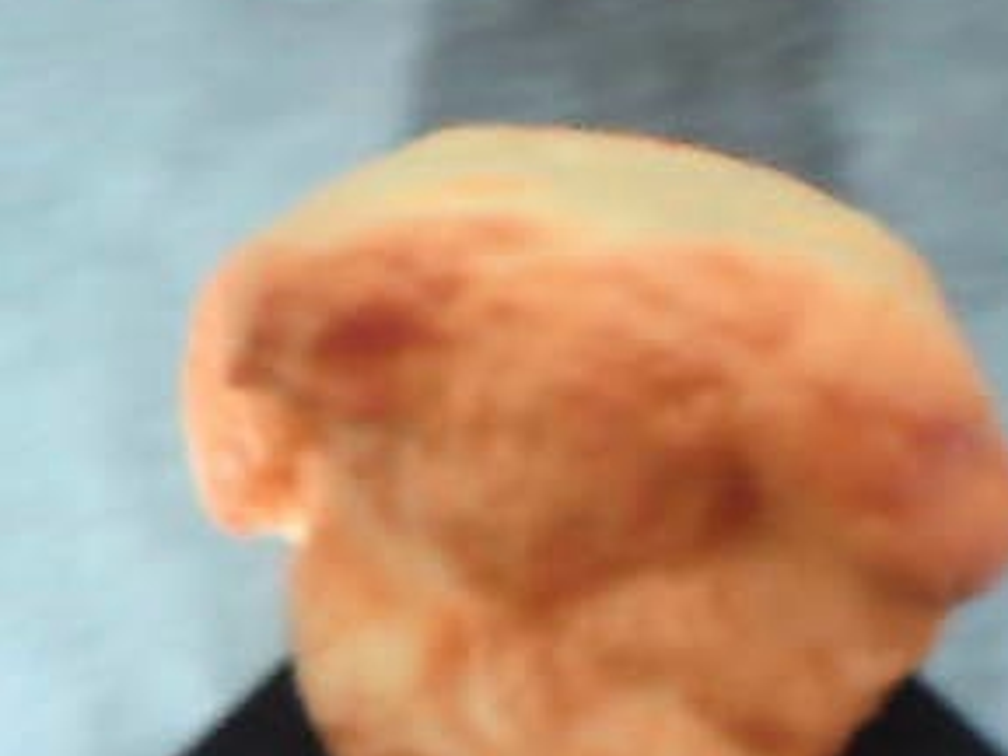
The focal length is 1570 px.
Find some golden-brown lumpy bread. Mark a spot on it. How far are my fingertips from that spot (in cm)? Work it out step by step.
Where the fingertips would meet: at (593, 601), depth ~ 12.3 cm
Golden-brown lumpy bread: at (617, 439), depth ~ 8.1 cm
Forward = object depth - fingertip depth = 8.1 - 12.3 = -4.2 cm
Right of the fingertips ~ 0.1 cm
Down from the fingertips ~ -1.9 cm
Straight-line distance = sqrt(forward**2 + right**2 + down**2) = sqrt((-4.2)**2 + 0.1**2 + (-1.9)**2) = 4.6 cm
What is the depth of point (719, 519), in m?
0.08
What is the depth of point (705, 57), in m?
0.12
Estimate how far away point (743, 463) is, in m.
0.08
